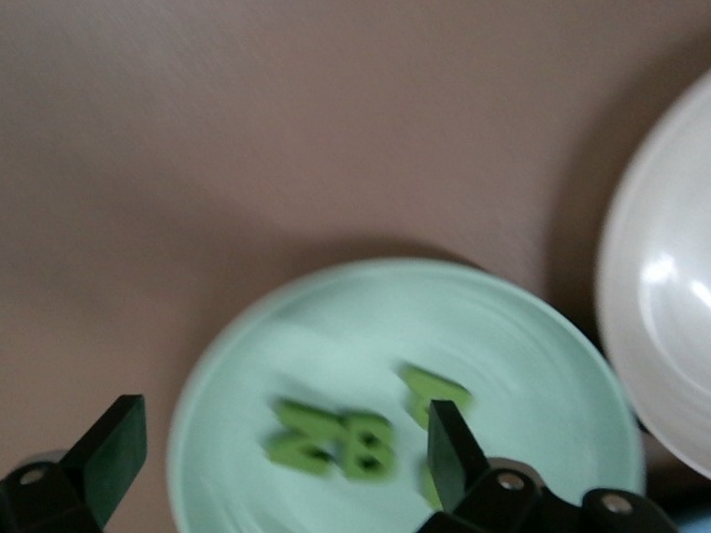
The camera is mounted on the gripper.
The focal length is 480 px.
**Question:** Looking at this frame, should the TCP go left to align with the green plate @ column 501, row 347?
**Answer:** No.

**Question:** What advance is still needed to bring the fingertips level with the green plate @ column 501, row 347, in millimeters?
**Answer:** It's 47 millimeters.

